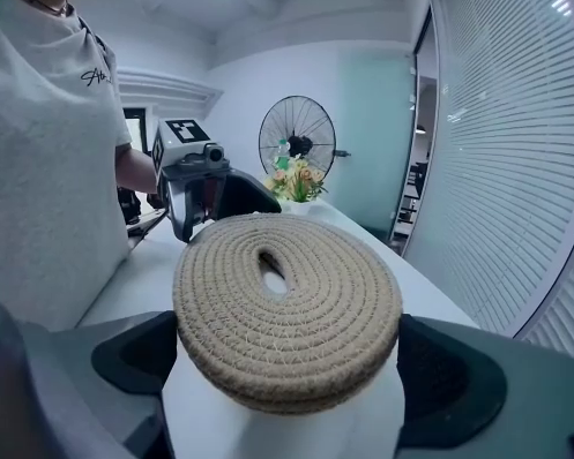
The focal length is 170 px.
What's the range from the camera to the surface at [194, 98] in meters?
=> 2.32 metres.
What's the distance between the standing fan near [298, 140] and the surface at [308, 76] in meters?
=> 1.31 metres.
Farther one, the standing fan near [298, 140] or the surface at [401, 181]?
=> The surface at [401, 181].
camera to the surface at [385, 150] distance pls
Answer in meters.
=> 1.79 metres.
Tell me which of the surface at [223, 91] and the surface at [363, 141] is more distant from the lens.
=> The surface at [223, 91].
I'm trying to figure out if the surface at [308, 76] or the surface at [246, 132] is closer to the camera. Which?
=> The surface at [308, 76].
